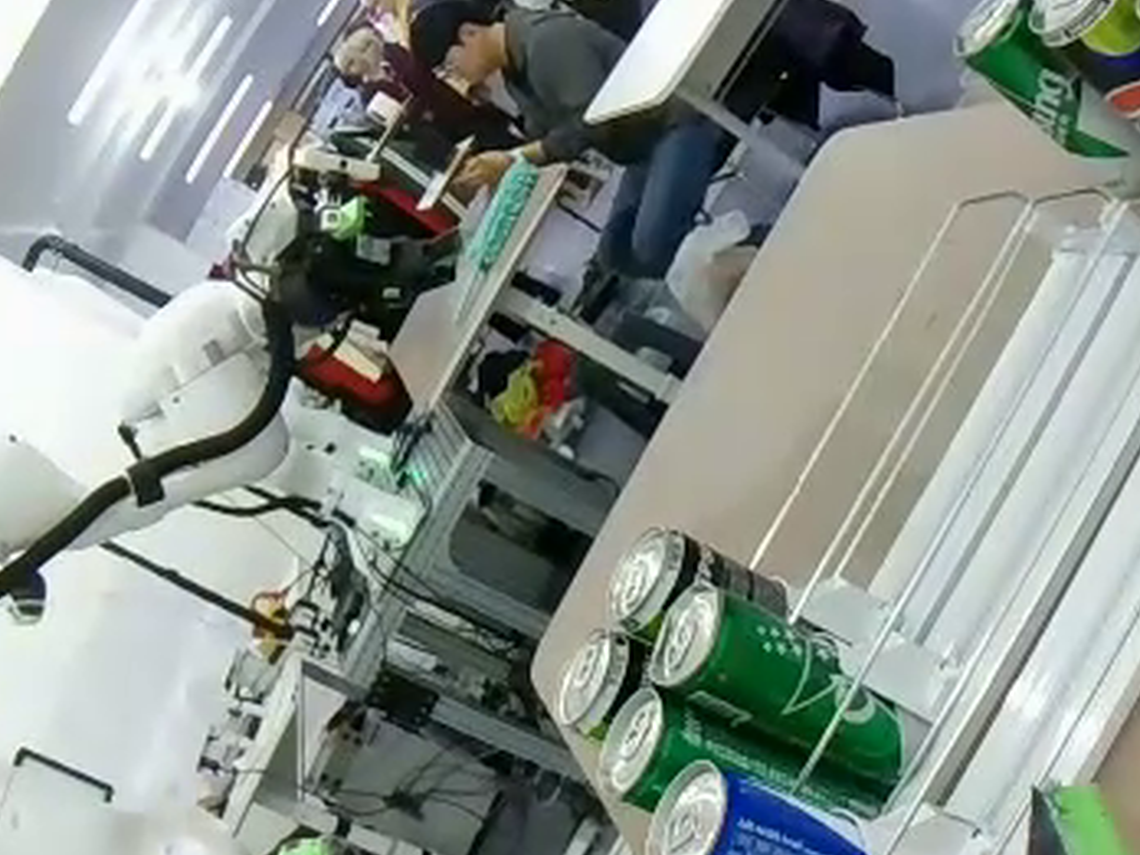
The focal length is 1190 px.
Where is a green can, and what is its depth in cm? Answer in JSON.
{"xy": [728, 653], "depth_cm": 50.2}
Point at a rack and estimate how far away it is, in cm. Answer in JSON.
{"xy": [1013, 610], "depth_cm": 55.8}
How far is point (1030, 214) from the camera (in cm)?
66.9
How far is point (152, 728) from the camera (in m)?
2.850
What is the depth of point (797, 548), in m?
0.774
